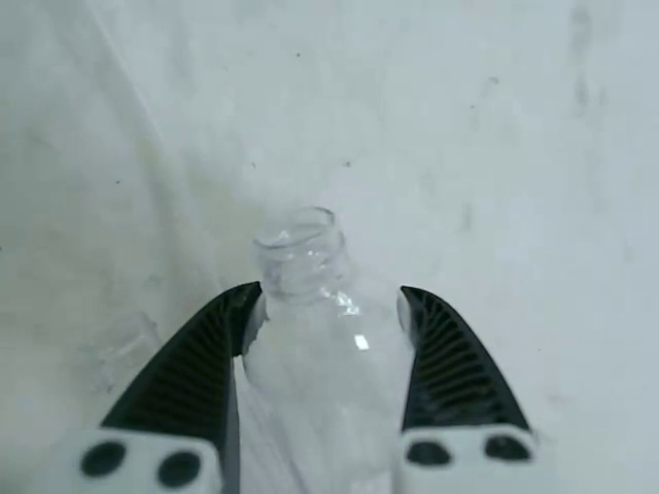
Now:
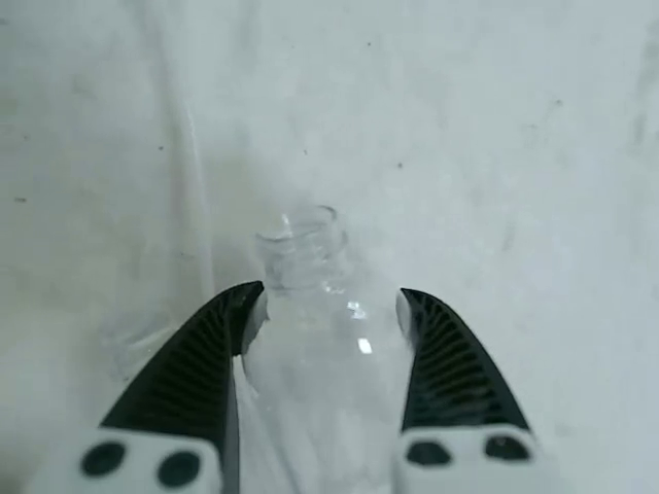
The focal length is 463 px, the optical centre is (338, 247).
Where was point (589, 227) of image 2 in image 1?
[546, 196]
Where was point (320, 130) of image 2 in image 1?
[265, 142]
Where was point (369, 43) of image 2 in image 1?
[299, 54]
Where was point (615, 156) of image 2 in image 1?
[561, 123]
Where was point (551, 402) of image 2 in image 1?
[536, 371]
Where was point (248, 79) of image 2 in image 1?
[190, 105]
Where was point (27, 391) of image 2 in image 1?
[28, 422]
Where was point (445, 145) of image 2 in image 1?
[388, 138]
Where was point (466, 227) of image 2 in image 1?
[423, 213]
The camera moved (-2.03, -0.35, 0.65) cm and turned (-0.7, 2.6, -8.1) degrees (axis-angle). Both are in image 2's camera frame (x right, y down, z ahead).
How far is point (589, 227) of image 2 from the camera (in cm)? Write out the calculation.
In image 1: (546, 196)
Lens distortion: small
Without the rotation = (546, 196) rotated by (0.7, -2.6, 8.1) degrees = (527, 219)
Disparity in x = 527 - 589 = -62 px
Pixels from centre = 527 - 338 = 189 px
Depth = (focal length * move right - pixels from centre * move ahead) / disparity = (463 * (-2.03) - 189 * 0.65) / (-62) = (-939.89 - 122.85) / (-62) = -1062.74 / (-62) = 17.1 cm
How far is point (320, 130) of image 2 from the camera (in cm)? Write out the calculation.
In image 1: (265, 142)
Lens distortion: small
Without the rotation = (265, 142) rotated by (0.7, -2.6, 8.1) degrees = (259, 124)
Disparity in x = 259 - 320 = -61 px
Pixels from centre = 259 - 338 = -79 px
Depth = (focal length * move right - pixels from centre * move ahead) / disparity = (463 * (-2.03) - (-79) * 0.65) / (-61) = (-939.89 - (-51.35)) / (-61) = -888.54 / (-61) = 14.6 cm
